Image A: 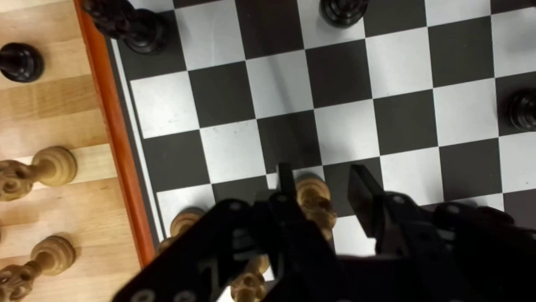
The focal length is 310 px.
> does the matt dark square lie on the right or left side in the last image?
Right
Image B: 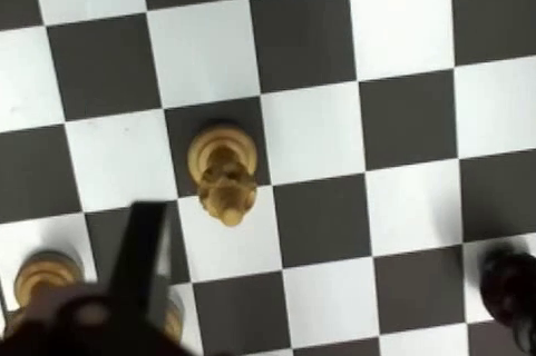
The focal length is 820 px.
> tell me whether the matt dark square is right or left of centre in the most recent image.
Left
